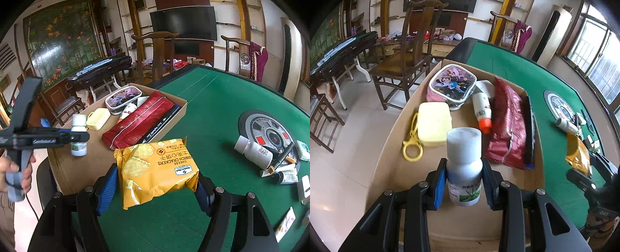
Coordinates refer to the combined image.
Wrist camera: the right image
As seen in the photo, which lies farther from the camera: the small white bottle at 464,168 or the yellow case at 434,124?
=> yellow case
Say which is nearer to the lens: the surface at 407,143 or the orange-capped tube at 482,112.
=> surface at 407,143
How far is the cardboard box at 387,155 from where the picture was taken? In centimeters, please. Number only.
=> 11.5
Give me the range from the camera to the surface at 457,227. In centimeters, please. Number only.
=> 11.0
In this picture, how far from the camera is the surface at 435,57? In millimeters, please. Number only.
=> 1655
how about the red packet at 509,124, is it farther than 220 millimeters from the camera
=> No.
